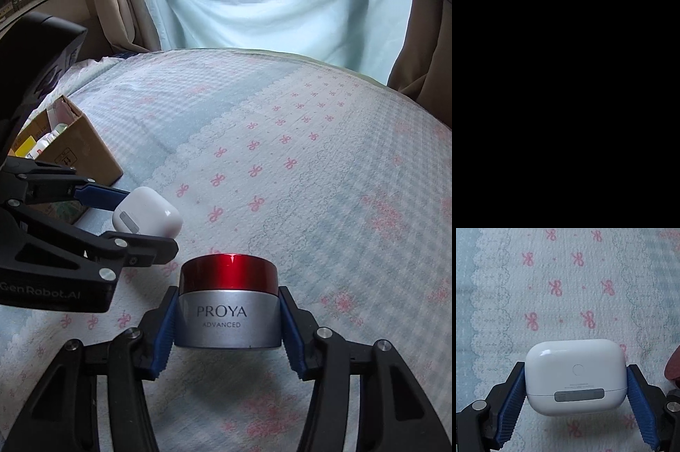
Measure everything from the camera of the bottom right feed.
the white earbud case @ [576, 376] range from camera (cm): 10.2
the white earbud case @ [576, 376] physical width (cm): 5.5
